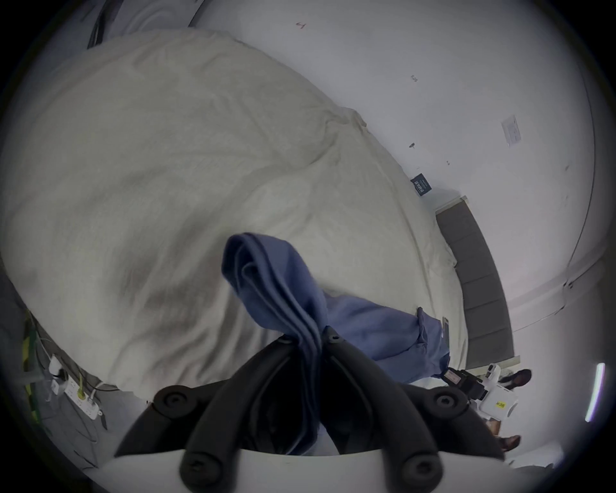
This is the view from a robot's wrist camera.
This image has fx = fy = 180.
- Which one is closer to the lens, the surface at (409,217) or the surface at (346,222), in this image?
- The surface at (346,222) is nearer.
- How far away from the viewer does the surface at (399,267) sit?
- The surface at (399,267) sits about 0.431 m away.
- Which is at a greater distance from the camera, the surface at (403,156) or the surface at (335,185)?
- The surface at (403,156) is more distant.
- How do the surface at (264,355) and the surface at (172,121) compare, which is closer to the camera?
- It's the surface at (264,355).
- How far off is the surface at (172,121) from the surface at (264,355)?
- 0.296 m or so.
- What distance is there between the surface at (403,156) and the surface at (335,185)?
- Roughly 0.988 m in a straight line.
